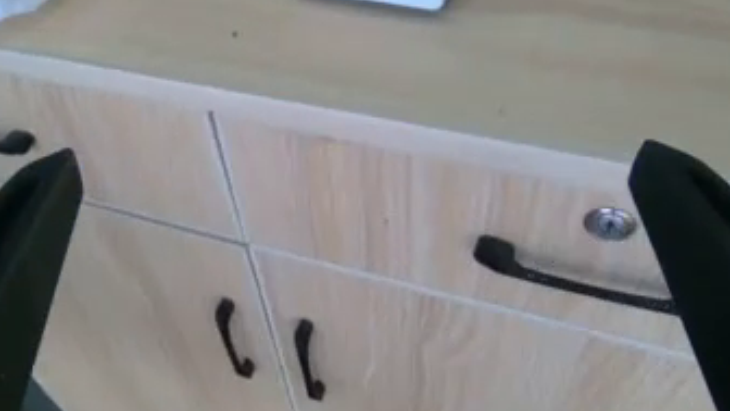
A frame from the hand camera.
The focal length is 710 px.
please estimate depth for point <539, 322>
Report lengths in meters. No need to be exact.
roughly 0.48 meters

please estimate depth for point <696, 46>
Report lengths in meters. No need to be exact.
roughly 0.41 meters

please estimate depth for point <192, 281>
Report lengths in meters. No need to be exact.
roughly 0.60 meters

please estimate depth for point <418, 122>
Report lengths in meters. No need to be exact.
roughly 0.38 meters

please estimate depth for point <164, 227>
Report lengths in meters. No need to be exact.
roughly 0.55 meters

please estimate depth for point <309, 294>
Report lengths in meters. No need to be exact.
roughly 0.55 meters

